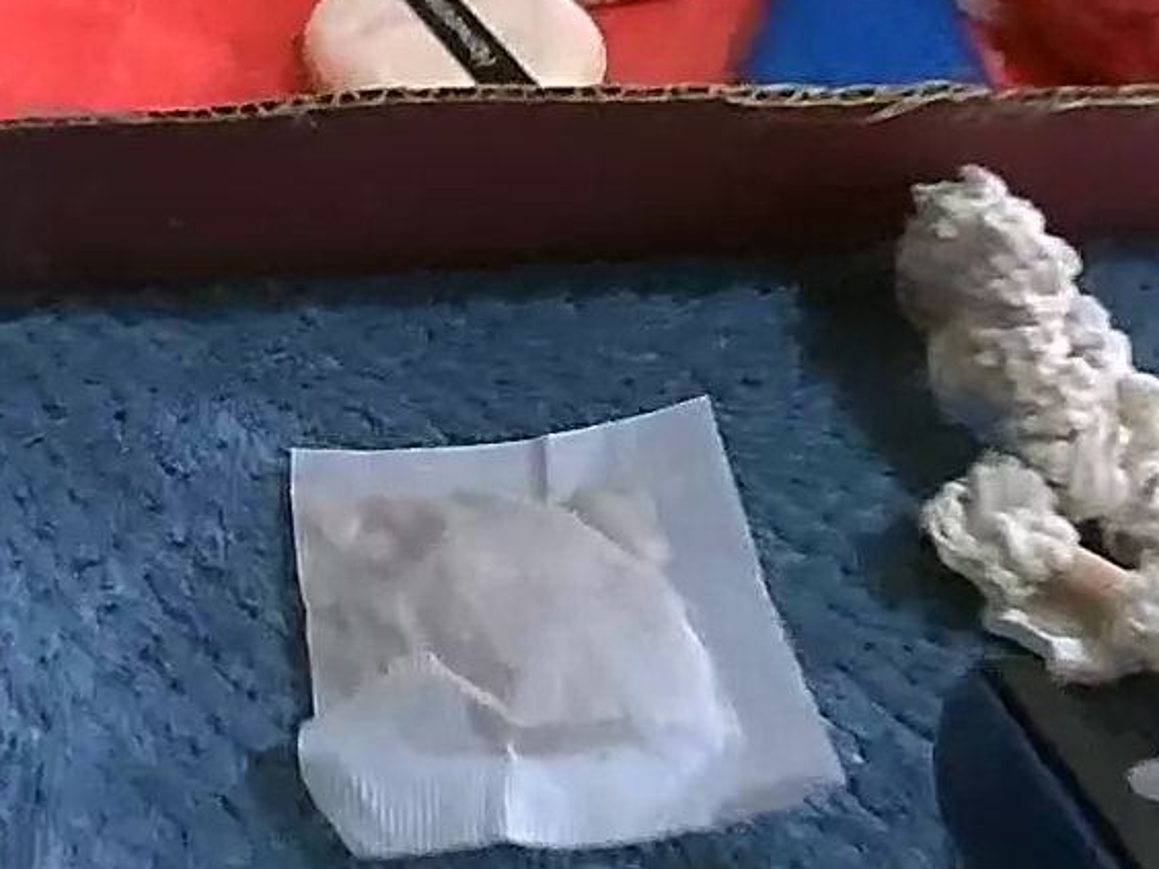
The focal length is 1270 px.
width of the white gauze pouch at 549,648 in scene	0.054 m
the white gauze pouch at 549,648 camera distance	0.139 m
